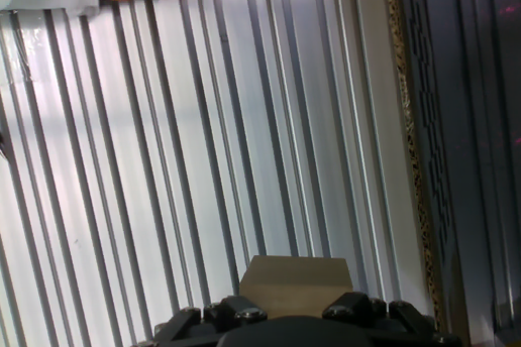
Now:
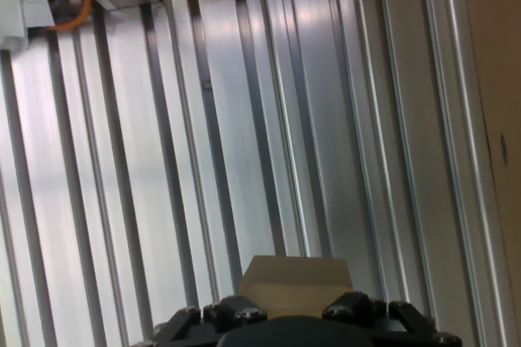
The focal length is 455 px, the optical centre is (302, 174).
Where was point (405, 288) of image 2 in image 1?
[368, 180]
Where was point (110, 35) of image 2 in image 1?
[155, 1]
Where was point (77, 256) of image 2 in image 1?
[141, 159]
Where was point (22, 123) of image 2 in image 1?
[99, 67]
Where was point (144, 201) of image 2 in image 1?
[185, 120]
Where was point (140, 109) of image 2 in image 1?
[179, 55]
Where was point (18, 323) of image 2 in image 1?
[105, 204]
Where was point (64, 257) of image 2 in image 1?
[132, 160]
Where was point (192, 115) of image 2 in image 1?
[215, 59]
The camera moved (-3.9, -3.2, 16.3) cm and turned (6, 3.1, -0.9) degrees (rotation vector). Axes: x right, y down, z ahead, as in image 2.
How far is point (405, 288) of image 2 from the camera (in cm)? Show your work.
Same point in image 1: (368, 180)
Lens distortion: small
Without the rotation = (368, 180) rotated by (-6, -3.1, 0.9) degrees = (343, 229)
Shift in x = 343 − 405 = -62 px
Pixels from centre = 343 − 302 = 41 px
Depth = (focal length × move right − pixels from centre × move ahead) ÷ shift = (455 × (-3.9) − 41 × 16.3) ÷ (-62) = (-1774.5 − 668.3) ÷ (-62) = -2442.8 ÷ (-62) = 39.4 cm
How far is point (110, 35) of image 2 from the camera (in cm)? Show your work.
Same point in image 1: (155, 1)
Lens distortion: small
Without the rotation = (155, 1) rotated by (-6, -3.1, 0.9) degrees = (135, 49)
Shift in x = 135 − 110 = 25 px
Pixels from centre = 135 − 302 = -167 px
Depth = (focal length × move right − pixels from centre × move ahead) ÷ shift = (455 × (-3.9) − (-167) × 16.3) ÷ 25 = (-1774.5 − (-2722.1)) ÷ 25 = 947.6 ÷ 25 = 37.9 cm
